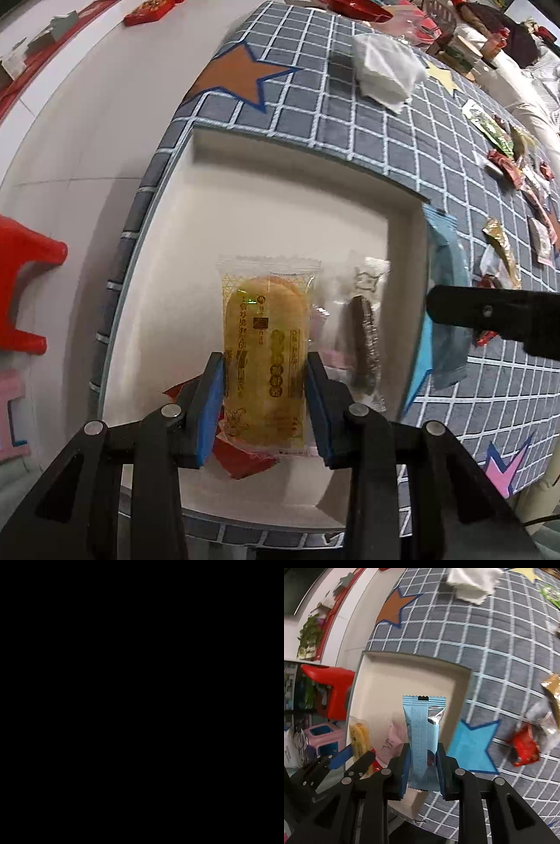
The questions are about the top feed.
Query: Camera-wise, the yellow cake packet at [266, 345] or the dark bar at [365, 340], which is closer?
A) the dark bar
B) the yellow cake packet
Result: B
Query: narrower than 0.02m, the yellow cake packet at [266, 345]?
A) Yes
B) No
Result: B
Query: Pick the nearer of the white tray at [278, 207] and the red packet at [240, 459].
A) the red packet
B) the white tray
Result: A
